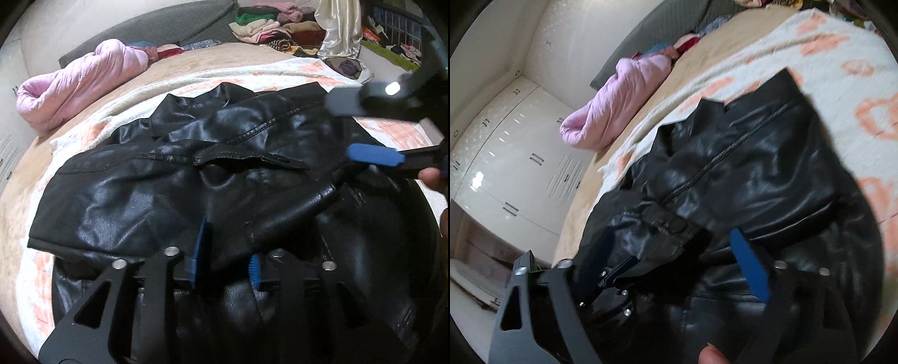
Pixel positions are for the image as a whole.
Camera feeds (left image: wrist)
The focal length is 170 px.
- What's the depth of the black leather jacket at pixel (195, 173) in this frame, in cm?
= 15
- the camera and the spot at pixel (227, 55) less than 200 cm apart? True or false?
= True.
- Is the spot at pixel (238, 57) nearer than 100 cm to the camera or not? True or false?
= True.
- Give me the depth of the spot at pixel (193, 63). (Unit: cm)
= 73
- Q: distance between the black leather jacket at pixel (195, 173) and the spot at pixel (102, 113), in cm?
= 44
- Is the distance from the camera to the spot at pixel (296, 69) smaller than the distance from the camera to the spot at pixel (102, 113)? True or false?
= False.
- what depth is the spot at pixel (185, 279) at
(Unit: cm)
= 6
